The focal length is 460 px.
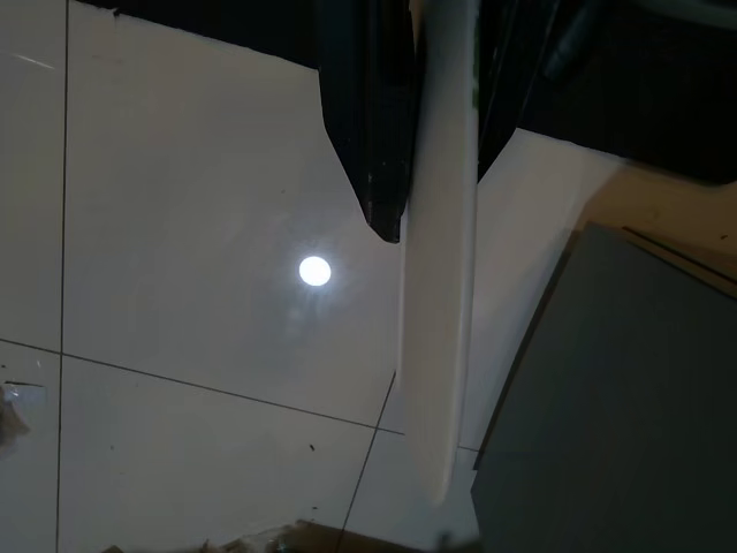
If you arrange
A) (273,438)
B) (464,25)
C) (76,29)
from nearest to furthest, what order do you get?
(464,25) < (76,29) < (273,438)

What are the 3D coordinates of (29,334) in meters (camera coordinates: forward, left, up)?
(0.621, 0.469, -0.065)

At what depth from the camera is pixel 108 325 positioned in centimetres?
61.1

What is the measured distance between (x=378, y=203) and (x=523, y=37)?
0.114 feet

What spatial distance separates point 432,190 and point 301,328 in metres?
0.540

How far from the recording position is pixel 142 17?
0.471 m

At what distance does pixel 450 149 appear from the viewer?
0.228 ft

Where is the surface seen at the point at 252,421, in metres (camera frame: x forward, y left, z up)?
(0.652, 0.165, -0.193)

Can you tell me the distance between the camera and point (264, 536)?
0.723 m

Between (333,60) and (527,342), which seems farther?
(527,342)

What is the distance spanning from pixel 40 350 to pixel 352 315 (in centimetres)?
44.5

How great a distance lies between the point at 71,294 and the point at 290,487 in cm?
41.9

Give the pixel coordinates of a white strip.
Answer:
(442,289)

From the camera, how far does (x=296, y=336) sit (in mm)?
608

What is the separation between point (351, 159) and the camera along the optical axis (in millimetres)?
78

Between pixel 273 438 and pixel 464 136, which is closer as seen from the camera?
pixel 464 136

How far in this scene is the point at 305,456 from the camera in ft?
2.207

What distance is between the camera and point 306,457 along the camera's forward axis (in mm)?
674
